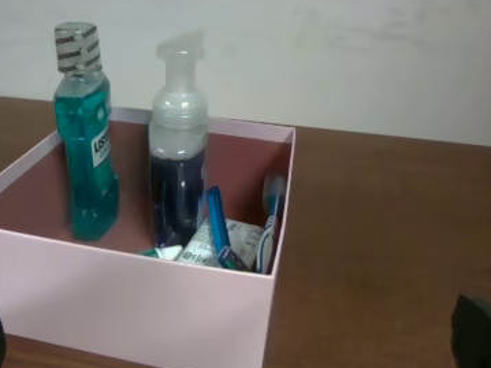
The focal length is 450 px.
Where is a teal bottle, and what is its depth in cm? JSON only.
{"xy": [81, 100], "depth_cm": 32.4}
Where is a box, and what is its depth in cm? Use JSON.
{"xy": [170, 315], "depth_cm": 25.1}
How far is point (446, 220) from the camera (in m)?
0.44
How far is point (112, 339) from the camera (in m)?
0.27
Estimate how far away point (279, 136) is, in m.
0.39
